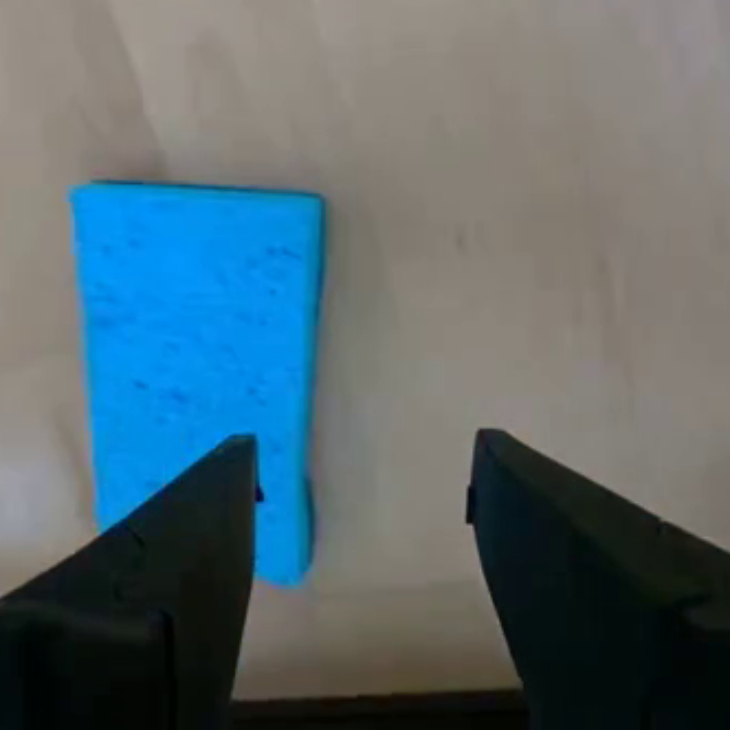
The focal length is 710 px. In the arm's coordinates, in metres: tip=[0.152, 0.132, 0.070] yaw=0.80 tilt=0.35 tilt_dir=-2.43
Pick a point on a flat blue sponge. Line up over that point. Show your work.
Flat blue sponge: pixel (198, 357)
Where the gripper would land: (431, 330)
Error right in the picture ~ -0.053 m
Error up in the picture ~ -0.008 m
Picture right, in the arm's axes = (cos(yaw), sin(yaw)) = (cos(0.80), sin(0.80)) = (0.697, 0.717)
Picture up, in the arm's axes = (-sin(yaw), cos(yaw)) = (-0.717, 0.697)
Move = error right * picture right + error up * picture up = -0.053 * (0.697, 0.717) + (-0.008) * (-0.717, 0.697) = (-0.031, -0.044) m
New position = tip + move = (0.152, 0.132) + (-0.031, -0.044) = (0.121, 0.088) m
Length of the move = sqrt((-0.031)**2 + (-0.044)**2) = 0.054 m
Lined up to begin with (within 0.02 m)? 0.054 >= 0.02, so no
